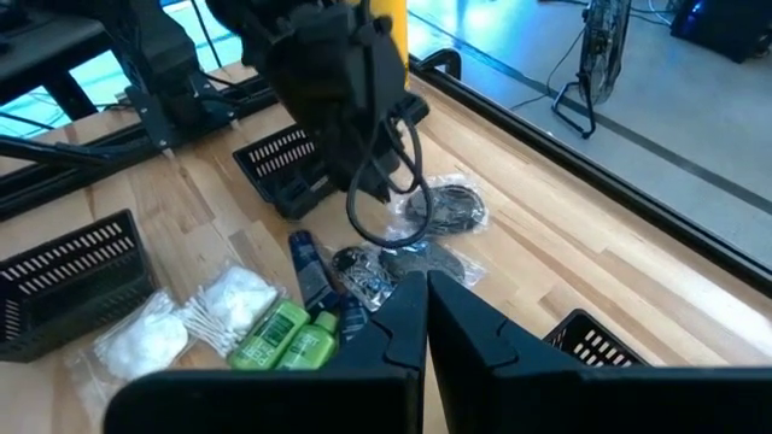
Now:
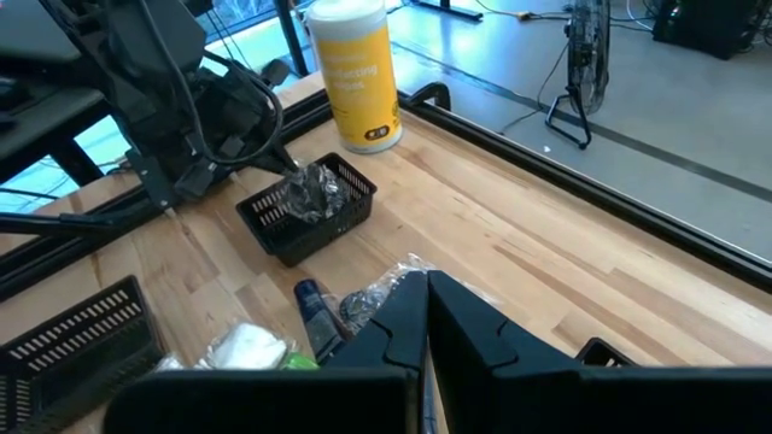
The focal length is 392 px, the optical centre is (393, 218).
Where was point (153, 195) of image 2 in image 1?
[152, 134]
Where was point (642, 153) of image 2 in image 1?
[643, 149]
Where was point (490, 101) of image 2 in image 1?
[498, 81]
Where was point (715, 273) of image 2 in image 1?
[701, 261]
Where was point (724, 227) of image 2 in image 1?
[712, 229]
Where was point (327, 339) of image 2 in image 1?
[318, 289]
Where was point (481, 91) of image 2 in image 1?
[491, 69]
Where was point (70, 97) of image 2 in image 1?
[69, 24]
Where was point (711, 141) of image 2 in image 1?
[712, 144]
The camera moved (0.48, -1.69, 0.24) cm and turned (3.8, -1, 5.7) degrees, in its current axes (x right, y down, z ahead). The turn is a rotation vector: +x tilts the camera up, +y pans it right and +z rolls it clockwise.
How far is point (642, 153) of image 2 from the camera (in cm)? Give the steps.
In image 1: (643, 149)
Lens distortion: small
Corrected for the turn = (643, 149) rotated by (-3.8, 1, -5.7) degrees = (643, 150)
Shift in y = 150 - 153 = -3 px, too small to triangulate
Depth by eye ≈ 182.3 cm
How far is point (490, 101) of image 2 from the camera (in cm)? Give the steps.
In image 1: (498, 81)
Lens distortion: small
Corrected for the turn = (498, 81) rotated by (-3.8, 1, -5.7) degrees = (490, 99)
Shift in y = 99 - 101 = -2 px, too small to triangulate
Depth by eye ≈ 230.9 cm
